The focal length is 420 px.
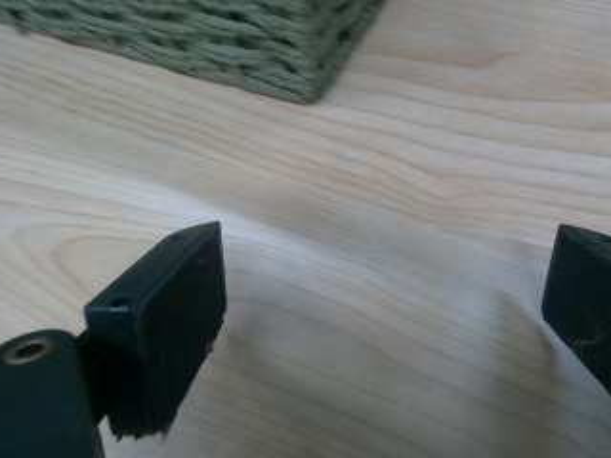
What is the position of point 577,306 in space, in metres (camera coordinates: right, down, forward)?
(0.053, 0.015, 0.076)

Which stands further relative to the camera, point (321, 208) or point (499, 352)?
point (321, 208)

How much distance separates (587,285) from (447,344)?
3.7 centimetres

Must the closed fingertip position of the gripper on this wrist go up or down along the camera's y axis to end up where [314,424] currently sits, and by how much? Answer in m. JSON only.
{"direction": "down", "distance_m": 0.038}

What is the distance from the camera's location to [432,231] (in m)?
0.116

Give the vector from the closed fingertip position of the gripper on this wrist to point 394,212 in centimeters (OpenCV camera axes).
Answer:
(0.7, -1.1, 0.9)

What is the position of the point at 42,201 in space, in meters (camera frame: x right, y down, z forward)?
(-0.081, -0.009, 0.137)

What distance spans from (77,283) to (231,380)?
0.175 feet

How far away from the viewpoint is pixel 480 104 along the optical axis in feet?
0.457

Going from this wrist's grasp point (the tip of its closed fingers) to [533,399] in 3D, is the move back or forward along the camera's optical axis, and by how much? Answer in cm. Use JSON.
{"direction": "back", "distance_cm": 2.0}

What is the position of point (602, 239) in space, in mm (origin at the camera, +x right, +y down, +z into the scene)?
(57, 2, 75)

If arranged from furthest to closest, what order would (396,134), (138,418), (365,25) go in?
(365,25), (396,134), (138,418)

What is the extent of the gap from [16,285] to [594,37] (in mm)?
214

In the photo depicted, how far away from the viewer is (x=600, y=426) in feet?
0.284

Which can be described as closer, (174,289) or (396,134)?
(174,289)

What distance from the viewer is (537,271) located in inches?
4.19

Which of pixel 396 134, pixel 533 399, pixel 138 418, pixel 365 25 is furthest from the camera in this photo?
pixel 365 25

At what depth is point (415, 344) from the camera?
0.331 ft

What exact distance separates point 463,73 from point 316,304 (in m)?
0.102

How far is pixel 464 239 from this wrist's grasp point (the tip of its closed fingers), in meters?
0.026

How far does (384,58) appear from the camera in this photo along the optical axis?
15.6cm

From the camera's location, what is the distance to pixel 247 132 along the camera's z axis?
14.3 cm

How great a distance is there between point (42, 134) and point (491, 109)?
0.511 feet

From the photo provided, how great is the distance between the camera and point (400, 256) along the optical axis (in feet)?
0.372

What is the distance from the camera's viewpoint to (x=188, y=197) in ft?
0.432

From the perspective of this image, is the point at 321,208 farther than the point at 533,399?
Yes

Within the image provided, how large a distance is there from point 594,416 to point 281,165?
107 mm
